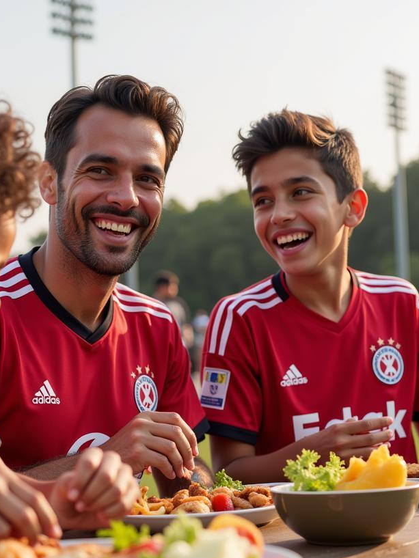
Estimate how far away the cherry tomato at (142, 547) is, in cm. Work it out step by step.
Edge pixels: (127, 550), (161, 550)
Physical size ≈ 5.3 cm
Size in pixels = 161 − 127 = 34 px
Focal length ≈ 960 px
Depth = focal length × physical size ÷ size in pixels = 960 × 5.3 ÷ 34 = 149.6 cm
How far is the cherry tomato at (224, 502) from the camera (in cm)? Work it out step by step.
Edge pixels: (211, 502), (233, 502)
Physical size ≈ 5.7 cm
Size in pixels = 233 − 211 = 22 px
Depth = focal length × physical size ÷ size in pixels = 960 × 5.7 ÷ 22 = 248.7 cm
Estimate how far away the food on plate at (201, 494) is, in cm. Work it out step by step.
Edge pixels: (135, 506), (270, 492)
Physical size ≈ 35.8 cm
Size in pixels = √((270 − 135)² + (506 − 492)²) = 136 px
Depth = focal length × physical size ÷ size in pixels = 960 × 35.8 ÷ 136 = 252.7 cm
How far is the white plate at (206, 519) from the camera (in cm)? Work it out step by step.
Edge pixels: (125, 523), (277, 511)
Physical size ≈ 37.8 cm
Size in pixels = √((277 − 125)² + (523 − 511)²) = 152 px
Depth = focal length × physical size ÷ size in pixels = 960 × 37.8 ÷ 152 = 238.7 cm
